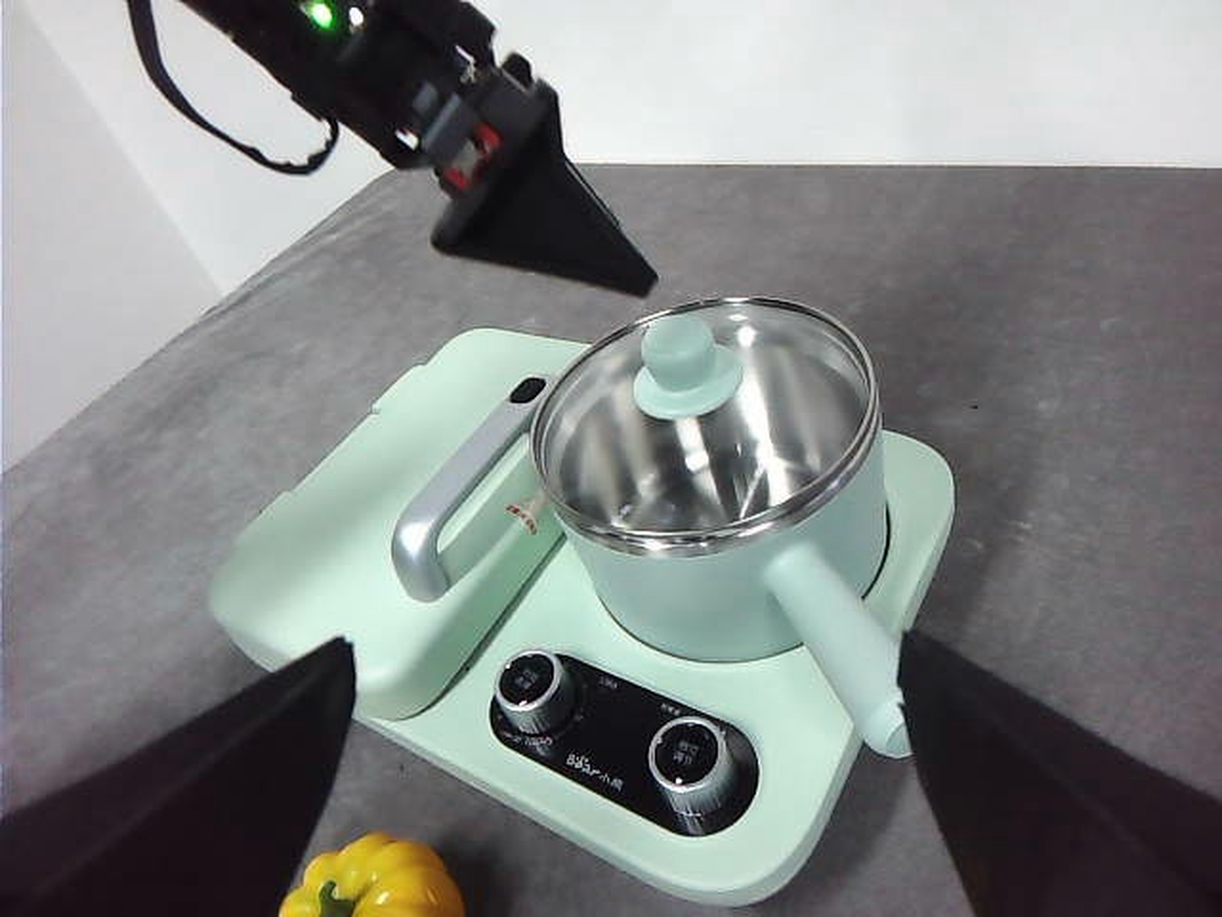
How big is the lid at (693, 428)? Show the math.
True size ≈ 15.0 cm
Opposite edges: (543, 479), (871, 370)
Size in the image = √((871 − 543)² + (479 − 370)²) = 346 px
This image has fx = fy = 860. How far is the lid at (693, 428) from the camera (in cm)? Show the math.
Distance from the camera = focal length × true size ÷ size in the image = 860 × 15.0 ÷ 346 = 37.3 cm
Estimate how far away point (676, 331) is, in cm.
35.6
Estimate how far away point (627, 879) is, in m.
0.389
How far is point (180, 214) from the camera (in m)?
1.427
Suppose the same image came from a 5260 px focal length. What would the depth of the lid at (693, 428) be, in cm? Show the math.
Distance from the camera = focal length × true size ÷ size in the image = 5260 × 15.0 ÷ 346 = 228.0 cm
